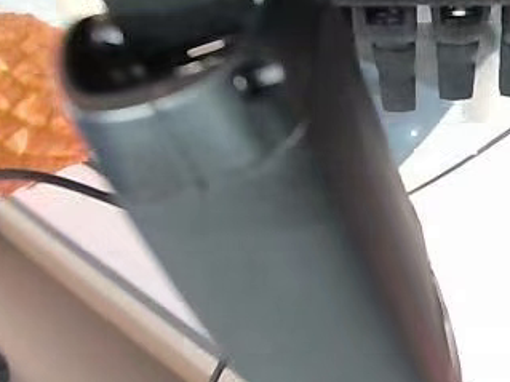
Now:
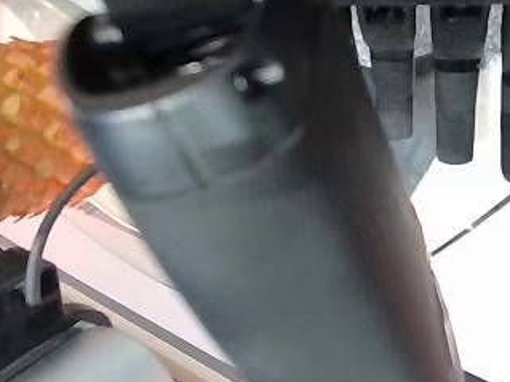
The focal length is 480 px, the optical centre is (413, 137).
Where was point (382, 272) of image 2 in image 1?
on the gripper
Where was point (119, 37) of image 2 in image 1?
on the gripper
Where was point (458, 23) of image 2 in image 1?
on the gripper
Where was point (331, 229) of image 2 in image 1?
on the gripper
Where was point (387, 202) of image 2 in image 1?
on the gripper
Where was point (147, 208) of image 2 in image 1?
on the gripper
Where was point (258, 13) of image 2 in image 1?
on the gripper
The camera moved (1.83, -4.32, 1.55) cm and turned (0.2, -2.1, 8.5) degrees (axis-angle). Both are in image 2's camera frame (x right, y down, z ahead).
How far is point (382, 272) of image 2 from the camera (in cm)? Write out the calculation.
Same point in image 1: it moves with the camera, so can't triangulate
Depth by eye ≈ 6.9 cm
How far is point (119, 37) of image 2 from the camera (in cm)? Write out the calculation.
Same point in image 1: it moves with the camera, so can't triangulate
Depth by eye ≈ 5.9 cm
